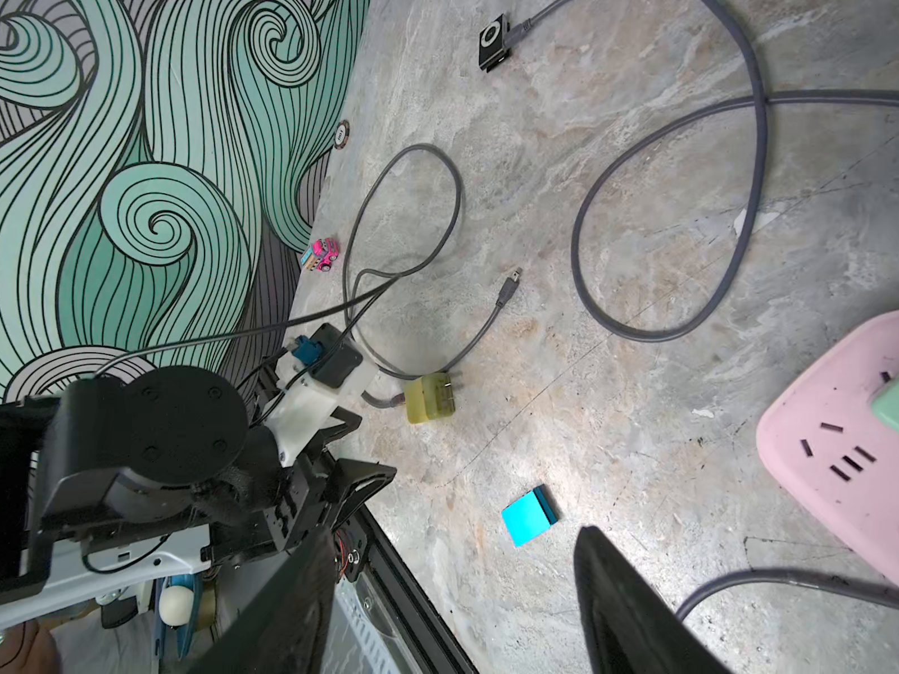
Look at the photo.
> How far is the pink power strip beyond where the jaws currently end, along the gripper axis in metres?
0.054 metres
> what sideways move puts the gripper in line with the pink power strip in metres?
right 0.190 metres
